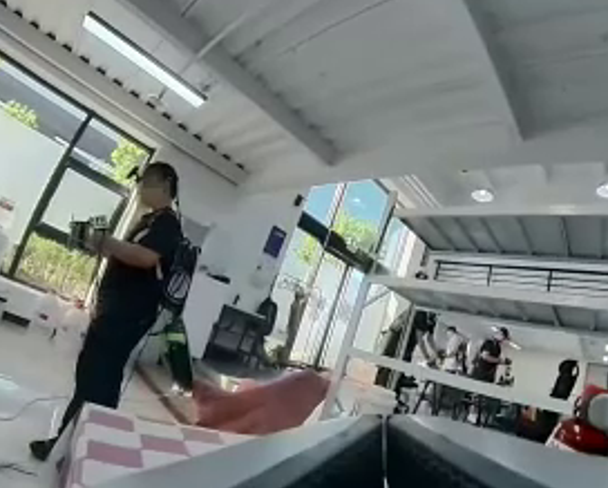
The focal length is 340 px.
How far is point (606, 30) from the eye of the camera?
1166mm

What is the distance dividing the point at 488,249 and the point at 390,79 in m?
1.422

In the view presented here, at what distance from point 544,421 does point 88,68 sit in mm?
5856

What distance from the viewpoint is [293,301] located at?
5.671 m

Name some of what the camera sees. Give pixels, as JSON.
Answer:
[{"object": "standing person", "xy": [124, 301]}]

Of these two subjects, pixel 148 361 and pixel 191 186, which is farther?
pixel 191 186

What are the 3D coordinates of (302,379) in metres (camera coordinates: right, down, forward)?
(-0.023, 0.728, 1.762)

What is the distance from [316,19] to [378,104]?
852 millimetres

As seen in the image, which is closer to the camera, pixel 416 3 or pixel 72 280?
pixel 416 3

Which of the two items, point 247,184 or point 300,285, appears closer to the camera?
point 247,184

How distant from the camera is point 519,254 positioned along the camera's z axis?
1834mm

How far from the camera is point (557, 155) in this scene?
1.831 metres

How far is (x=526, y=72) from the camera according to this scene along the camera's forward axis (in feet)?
5.543

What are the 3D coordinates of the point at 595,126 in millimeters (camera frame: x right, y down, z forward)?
(1875, -817, 1644)

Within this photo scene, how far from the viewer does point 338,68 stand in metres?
2.387

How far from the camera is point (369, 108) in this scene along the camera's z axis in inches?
105.89

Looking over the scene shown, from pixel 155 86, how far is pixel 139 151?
3.070ft

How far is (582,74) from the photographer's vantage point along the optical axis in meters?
1.483
